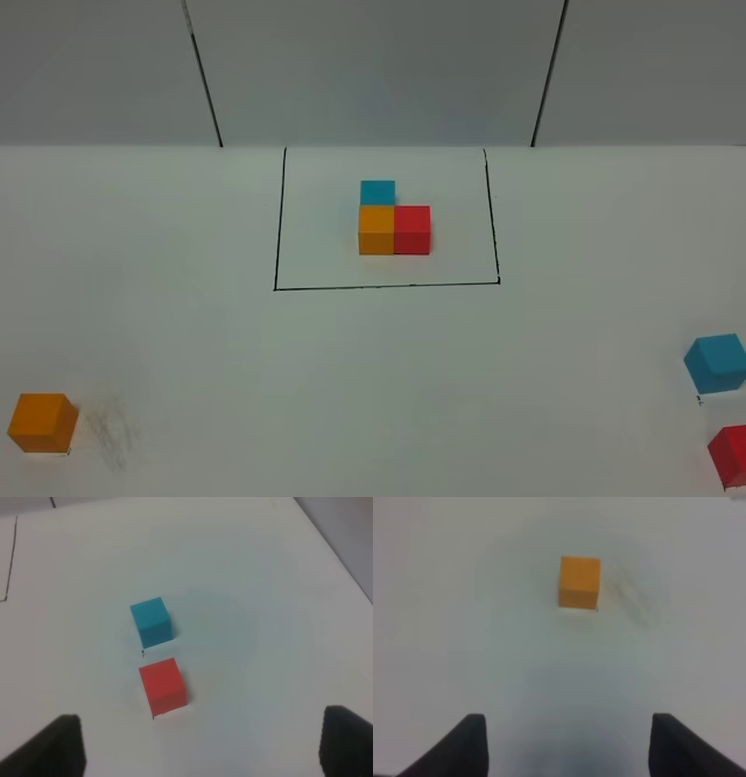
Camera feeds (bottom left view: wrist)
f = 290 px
width of the red cube at (164, 685) in scene (inches) = 1.6
